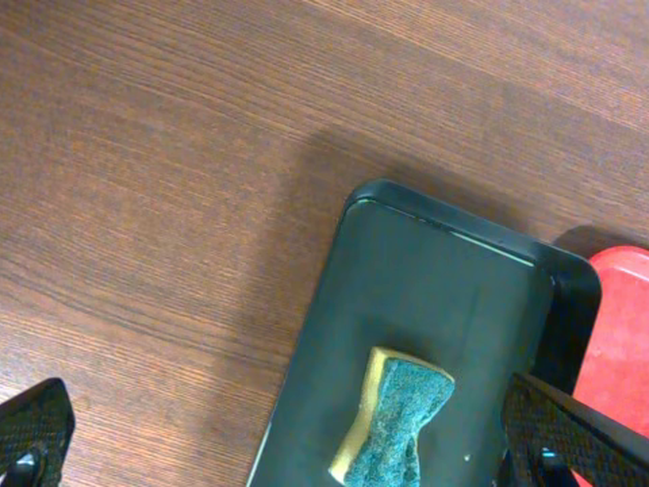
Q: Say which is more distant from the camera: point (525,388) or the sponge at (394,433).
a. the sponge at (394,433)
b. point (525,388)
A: a
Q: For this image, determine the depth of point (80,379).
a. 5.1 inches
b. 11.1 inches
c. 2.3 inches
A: b
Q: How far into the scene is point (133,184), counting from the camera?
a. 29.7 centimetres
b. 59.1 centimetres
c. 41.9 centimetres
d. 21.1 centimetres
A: a
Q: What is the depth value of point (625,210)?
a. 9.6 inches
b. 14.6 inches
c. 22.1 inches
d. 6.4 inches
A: b
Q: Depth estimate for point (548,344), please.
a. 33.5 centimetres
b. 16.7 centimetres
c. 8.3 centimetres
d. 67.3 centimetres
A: a
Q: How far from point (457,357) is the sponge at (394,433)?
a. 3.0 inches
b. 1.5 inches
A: a
